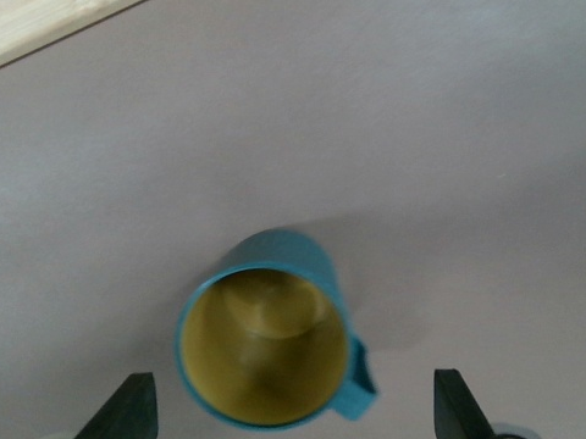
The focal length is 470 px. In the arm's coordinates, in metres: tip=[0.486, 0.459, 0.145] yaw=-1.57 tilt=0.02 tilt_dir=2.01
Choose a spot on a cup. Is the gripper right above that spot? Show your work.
Cup: at (269, 333)
Spot straight below the gripper: (311, 270)
Offset right in the picture ≈ -0.029 m
Offset up in the picture ≈ -0.040 m
Picture right, in the arm's axes = (cos(yaw), sin(yaw)) = (cos(-1.57), sin(-1.57)) = (0.001, -1.000)
Picture up, in the arm's axes = (-sin(yaw), cos(yaw)) = (1.000, 0.001)
Move = offset right × picture right + offset up × picture up = -0.029 × (0.001, -1.000) + (-0.040) × (1.000, 0.001) = (-0.040, 0.029) m
Target = tip + move = (0.486, 0.459) + (-0.040, 0.029) = (0.446, 0.488) m
Distance to move = √((-0.040)² + 0.029²) = 0.049 m
Lined up (within 0.02 m)? 0.049 ≥ 0.02, so no
